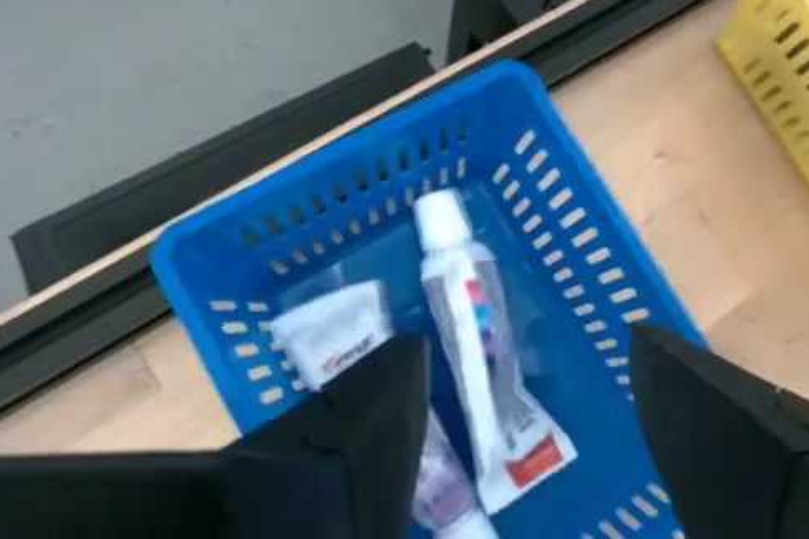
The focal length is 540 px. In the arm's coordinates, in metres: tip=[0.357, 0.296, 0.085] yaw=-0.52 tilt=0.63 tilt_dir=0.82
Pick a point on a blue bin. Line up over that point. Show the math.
Blue bin: at (274, 274)
Going straight down, the gripper lands at: (479, 356)
Error right in the image ≈ -0.066 m
Error up in the image ≈ 0.026 m
Image right, in the arm's axes = (cos(yaw), sin(yaw)) = (cos(-0.52), sin(-0.52)) = (0.868, -0.497)
Image up, in the arm's axes = (-sin(yaw), cos(yaw)) = (0.497, 0.868)
Move = error right × image right + error up × image up = -0.066 × (0.868, -0.497) + 0.026 × (0.497, 0.868) = (-0.044, 0.055) m
Goal = tip + move = (0.357, 0.296) + (-0.044, 0.055) = (0.313, 0.351) m
Length of the move = √((-0.044)² + 0.055²) = 0.070 m
Lined up before the move (within 0.02 m)? 0.070 ≥ 0.02, so no
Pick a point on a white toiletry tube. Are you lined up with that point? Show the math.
White toiletry tube: at (473, 340)
Going straight down, the gripper lands at: (479, 356)
Error right in the image ≈ -0.002 m
Error up in the image ≈ 0.005 m
Image right, in the arm's axes = (cos(yaw), sin(yaw)) = (cos(-0.52), sin(-0.52)) = (0.868, -0.497)
Image up, in the arm's axes = (-sin(yaw), cos(yaw)) = (0.497, 0.868)
Move = error right × image right + error up × image up = -0.002 × (0.868, -0.497) + 0.005 × (0.497, 0.868) = (0.001, 0.005) m
Goal = tip + move = (0.357, 0.296) + (0.001, 0.005) = (0.358, 0.301) m
Length of the move = √(0.001² + 0.005²) = 0.005 m
Lined up (within 0.02 m)? 0.005 < 0.02, so yes
